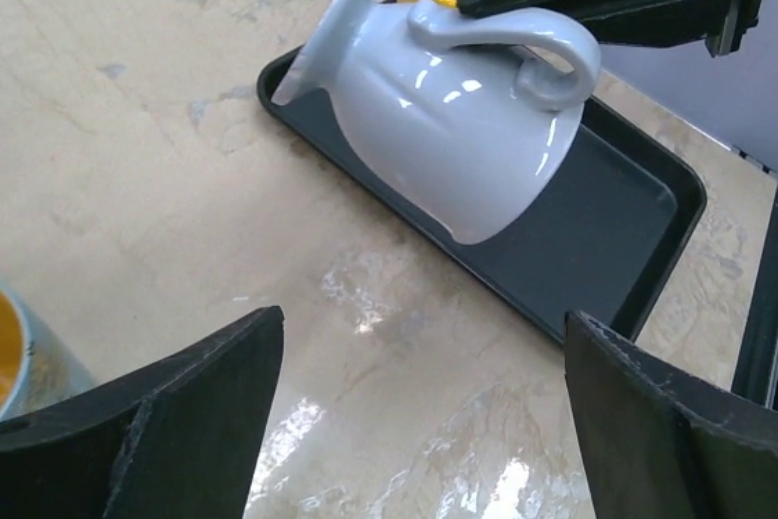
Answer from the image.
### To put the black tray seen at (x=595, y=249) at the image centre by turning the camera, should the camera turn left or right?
right

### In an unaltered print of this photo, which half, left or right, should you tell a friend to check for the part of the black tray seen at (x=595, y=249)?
right

